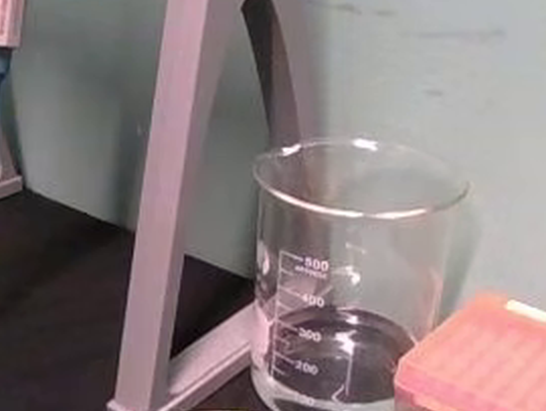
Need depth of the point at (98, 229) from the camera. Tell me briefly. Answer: Looks like 558mm.
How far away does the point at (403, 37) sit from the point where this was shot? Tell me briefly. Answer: Maybe 399mm.
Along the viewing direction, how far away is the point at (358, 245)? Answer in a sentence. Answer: The camera is 330mm from the point at (358, 245).
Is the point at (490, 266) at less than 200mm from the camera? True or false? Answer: false
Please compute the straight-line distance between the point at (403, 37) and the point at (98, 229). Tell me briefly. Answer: ~264mm
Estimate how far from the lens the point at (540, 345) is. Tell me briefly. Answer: 359mm or so.
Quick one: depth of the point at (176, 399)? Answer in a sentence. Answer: Its depth is about 370mm.
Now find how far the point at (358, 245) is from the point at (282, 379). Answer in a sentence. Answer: They're about 80mm apart.
